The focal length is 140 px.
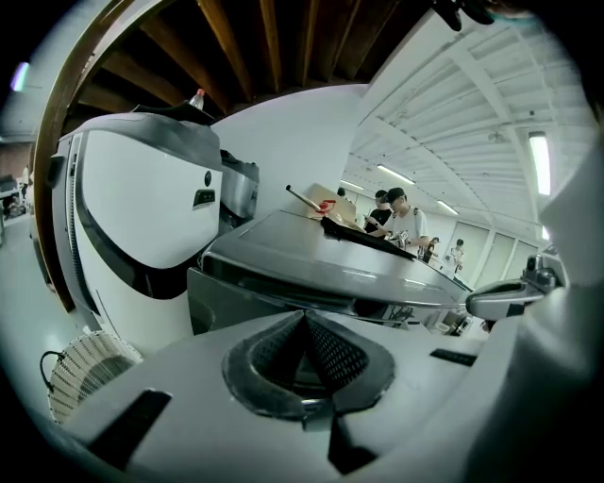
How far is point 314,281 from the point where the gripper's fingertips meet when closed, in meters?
0.028

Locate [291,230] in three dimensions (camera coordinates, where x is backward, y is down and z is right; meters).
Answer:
(-0.306, -0.023, -0.025)

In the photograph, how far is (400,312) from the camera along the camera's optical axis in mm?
138

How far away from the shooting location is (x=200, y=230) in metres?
0.434

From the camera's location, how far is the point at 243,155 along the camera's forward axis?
4.080ft

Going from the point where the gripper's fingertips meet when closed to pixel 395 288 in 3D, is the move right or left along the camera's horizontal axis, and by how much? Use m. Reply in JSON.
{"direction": "right", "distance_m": 0.115}

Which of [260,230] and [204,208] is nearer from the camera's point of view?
[260,230]

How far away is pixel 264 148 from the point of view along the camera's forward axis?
124.6 centimetres

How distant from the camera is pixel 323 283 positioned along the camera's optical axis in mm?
134

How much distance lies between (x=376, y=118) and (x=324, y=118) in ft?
3.926

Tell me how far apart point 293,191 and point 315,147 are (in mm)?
866

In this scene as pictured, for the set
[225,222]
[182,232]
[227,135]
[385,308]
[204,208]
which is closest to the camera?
[385,308]

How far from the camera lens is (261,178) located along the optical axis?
4.441 feet

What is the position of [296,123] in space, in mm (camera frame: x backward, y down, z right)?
(-1183, -1187, -57)

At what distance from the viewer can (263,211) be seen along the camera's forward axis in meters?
1.477

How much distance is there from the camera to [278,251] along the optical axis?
0.586 feet

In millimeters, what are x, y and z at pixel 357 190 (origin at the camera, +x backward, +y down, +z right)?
(-4714, -1829, 1943)

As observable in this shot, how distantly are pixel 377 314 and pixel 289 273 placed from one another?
0.107m

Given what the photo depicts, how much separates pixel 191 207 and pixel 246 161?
3.892 feet

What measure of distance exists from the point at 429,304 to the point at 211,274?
0.267m

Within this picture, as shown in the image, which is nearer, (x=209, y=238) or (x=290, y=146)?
(x=209, y=238)

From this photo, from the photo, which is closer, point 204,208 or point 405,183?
point 204,208

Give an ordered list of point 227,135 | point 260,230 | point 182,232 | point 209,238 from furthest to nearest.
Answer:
point 227,135
point 209,238
point 182,232
point 260,230

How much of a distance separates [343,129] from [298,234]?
5.284 ft

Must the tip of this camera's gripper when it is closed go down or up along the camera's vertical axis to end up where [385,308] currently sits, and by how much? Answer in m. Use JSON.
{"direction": "down", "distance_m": 0.021}

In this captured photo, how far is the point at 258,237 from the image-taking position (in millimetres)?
207

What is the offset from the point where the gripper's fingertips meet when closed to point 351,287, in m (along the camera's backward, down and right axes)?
(-0.029, -0.006, 0.043)
